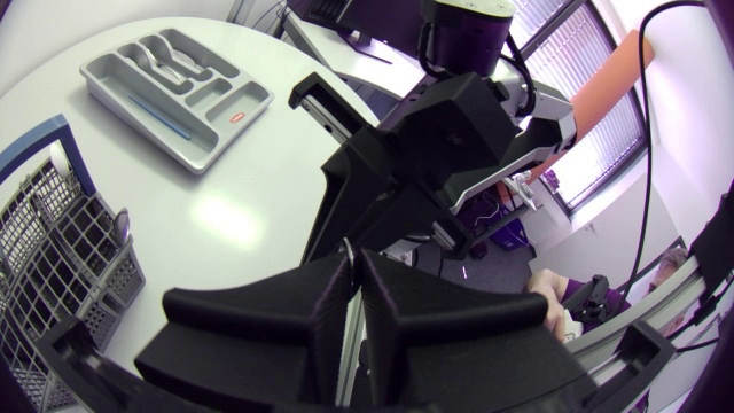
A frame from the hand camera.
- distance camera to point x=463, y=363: 1.2 inches.
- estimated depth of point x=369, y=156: 5.4 inches.
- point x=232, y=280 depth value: 11.5 inches.
